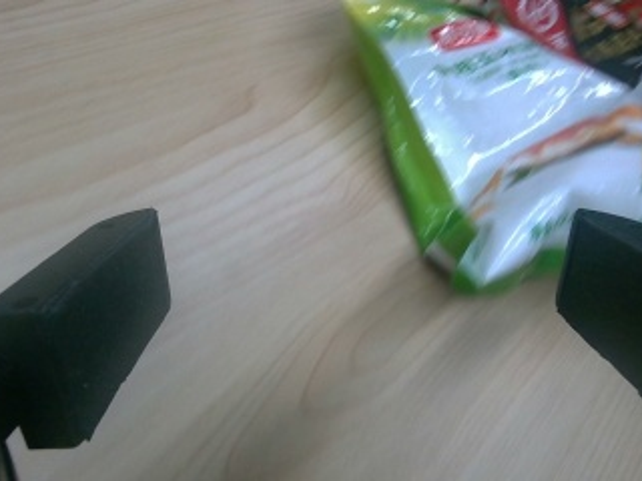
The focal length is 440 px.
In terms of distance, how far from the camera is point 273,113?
20.6 cm

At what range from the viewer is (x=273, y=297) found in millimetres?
155

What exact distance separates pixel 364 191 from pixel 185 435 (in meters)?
0.119

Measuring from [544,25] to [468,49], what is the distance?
0.338 ft

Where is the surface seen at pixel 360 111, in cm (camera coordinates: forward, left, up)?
(22.3, -2.0, 6.6)

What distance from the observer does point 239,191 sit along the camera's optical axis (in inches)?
6.97

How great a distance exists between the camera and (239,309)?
150mm

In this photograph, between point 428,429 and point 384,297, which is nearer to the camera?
point 428,429

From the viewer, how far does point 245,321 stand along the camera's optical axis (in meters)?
0.148

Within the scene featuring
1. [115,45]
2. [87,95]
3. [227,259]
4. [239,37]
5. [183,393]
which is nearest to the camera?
[183,393]

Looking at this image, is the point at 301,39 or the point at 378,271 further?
the point at 301,39

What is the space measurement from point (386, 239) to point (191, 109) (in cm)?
10.3

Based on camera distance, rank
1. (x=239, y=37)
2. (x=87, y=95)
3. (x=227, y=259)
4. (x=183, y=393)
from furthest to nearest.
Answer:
(x=239, y=37) > (x=87, y=95) > (x=227, y=259) > (x=183, y=393)

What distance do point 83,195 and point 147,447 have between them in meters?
0.091

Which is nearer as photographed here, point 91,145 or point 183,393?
point 183,393

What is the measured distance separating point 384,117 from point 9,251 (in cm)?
15.9

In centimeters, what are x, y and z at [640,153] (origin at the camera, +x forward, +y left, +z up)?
(17.1, -13.0, 3.5)

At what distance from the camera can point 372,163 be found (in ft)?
0.672

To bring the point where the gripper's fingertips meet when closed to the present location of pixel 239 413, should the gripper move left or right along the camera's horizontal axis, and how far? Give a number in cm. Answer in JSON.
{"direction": "left", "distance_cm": 3.3}

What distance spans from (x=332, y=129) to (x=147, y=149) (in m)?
0.084

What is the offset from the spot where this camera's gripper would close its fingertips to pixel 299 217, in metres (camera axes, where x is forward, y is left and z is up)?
(0.070, 0.017, 0.005)

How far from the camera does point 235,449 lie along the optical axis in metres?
0.126

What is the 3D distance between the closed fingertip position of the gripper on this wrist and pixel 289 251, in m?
0.064

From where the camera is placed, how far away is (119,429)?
122 millimetres

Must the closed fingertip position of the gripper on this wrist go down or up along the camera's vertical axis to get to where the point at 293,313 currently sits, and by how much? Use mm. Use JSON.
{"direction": "down", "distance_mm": 30}

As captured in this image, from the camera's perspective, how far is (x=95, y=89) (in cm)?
18.8

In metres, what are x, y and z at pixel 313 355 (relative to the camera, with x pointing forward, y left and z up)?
(0.147, 0.002, -0.039)
